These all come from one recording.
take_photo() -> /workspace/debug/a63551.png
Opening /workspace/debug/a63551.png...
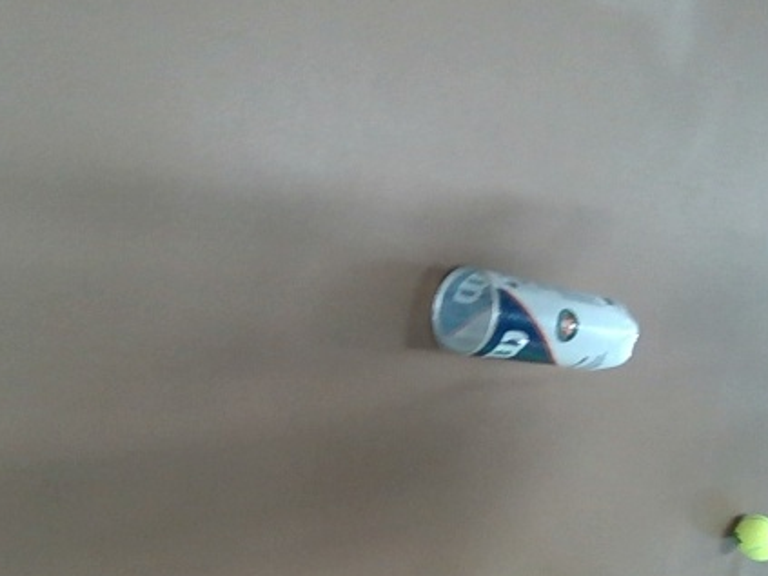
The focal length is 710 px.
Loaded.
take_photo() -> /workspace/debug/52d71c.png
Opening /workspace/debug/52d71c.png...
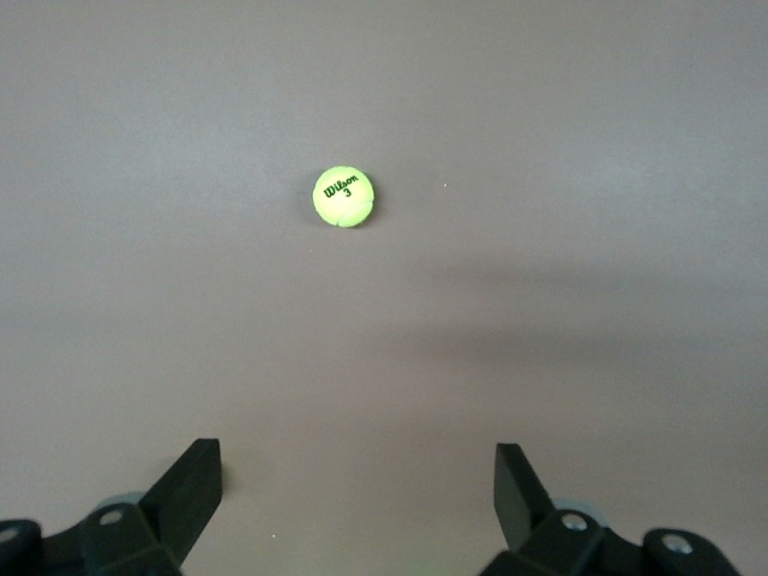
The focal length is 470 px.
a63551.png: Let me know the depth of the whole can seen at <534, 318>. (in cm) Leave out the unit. 59.7
